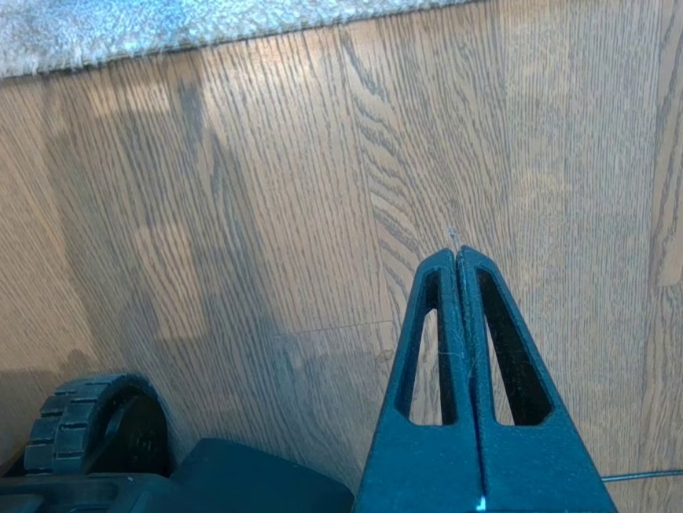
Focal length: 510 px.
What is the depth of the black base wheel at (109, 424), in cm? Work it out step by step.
Physical size ≈ 12.3 cm
Edges: (33, 424), (165, 424)
Size in pixels = 165 - 33 = 132 px
Depth = focal length · physical size / size in pixels = 510 · 12.3 / 132 = 47.5 cm
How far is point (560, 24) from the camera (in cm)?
39.2
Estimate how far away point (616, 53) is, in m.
0.40
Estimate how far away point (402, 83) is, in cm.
41.3
